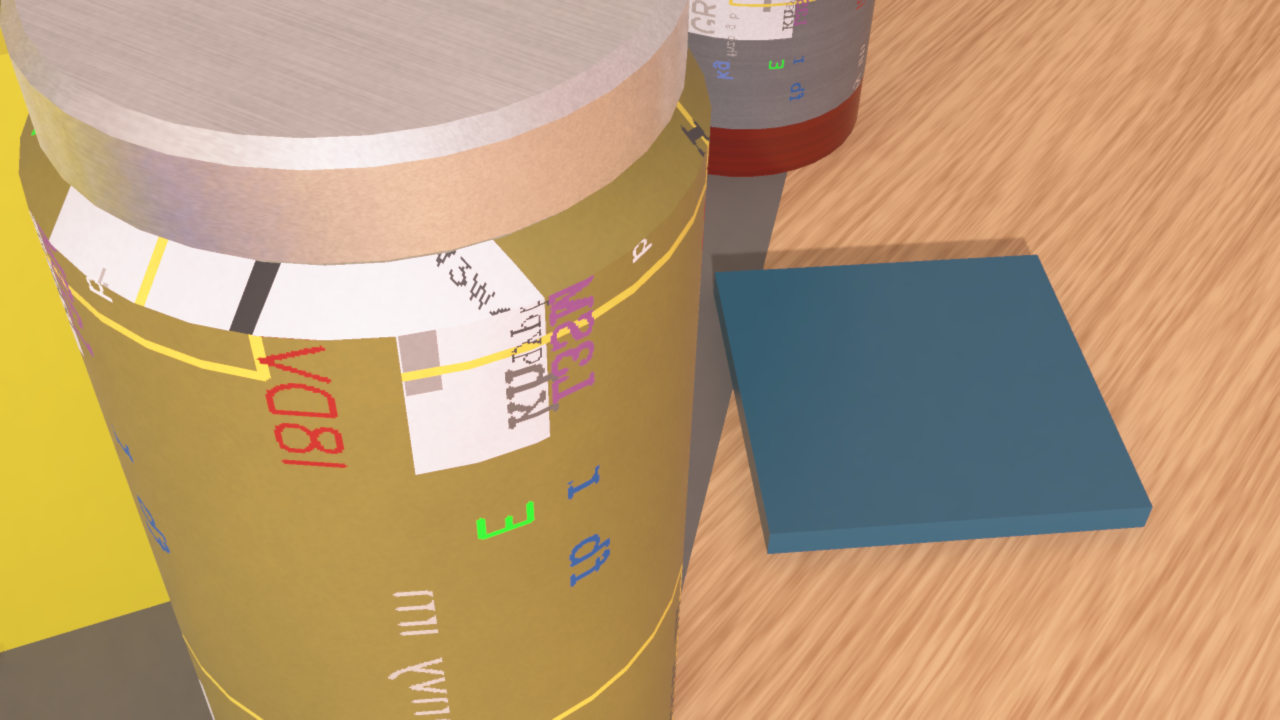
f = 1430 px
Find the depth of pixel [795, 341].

roughly 31.6 cm

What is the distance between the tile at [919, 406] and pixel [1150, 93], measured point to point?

roughly 15.2 cm

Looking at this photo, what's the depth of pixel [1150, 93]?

roughly 39.9 cm

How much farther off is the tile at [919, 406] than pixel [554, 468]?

roughly 14.2 cm

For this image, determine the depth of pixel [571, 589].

roughly 17.9 cm

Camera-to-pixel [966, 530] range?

roughly 28.4 cm

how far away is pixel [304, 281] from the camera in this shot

roughly 13.8 cm

